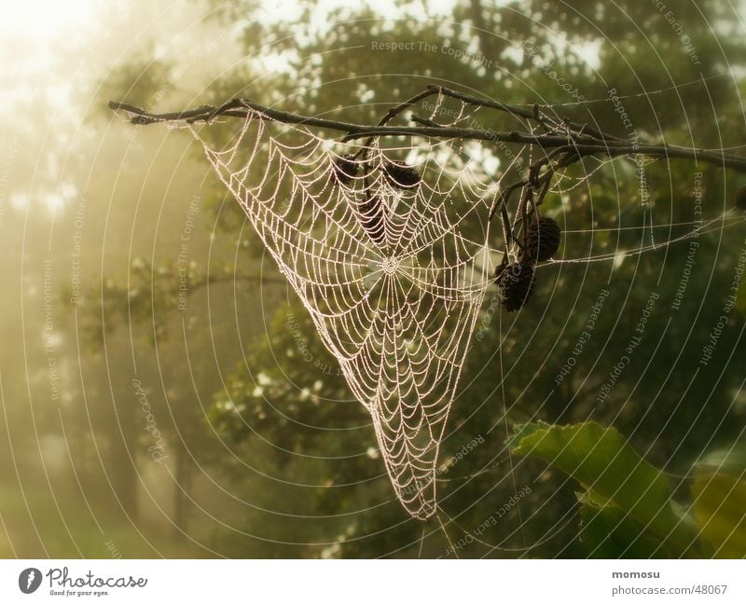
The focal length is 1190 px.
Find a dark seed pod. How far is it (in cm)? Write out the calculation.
Pixel: (516, 284)
Edges: (509, 310), (521, 262)
Size in the image = √((521 - 509)² + (310 - 262)²) = 49 px
Actual size ≈ 1.5 cm
Distance from the camera = focal length × actual size / size in the image = 1190 × 1.5 / 49 = 36.4 cm
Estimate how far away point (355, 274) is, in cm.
55.0
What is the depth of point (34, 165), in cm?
45.7
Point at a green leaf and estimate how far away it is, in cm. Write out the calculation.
Pixel: (609, 474)
Edges: (525, 424), (695, 534)
Size in the image = √((695 - 525)² + (534 - 424)²) = 202 px
Actual size ≈ 6.5 cm
Distance from the camera = focal length × actual size / size in the image = 1190 × 6.5 / 202 = 38.3 cm
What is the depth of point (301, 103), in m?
0.532
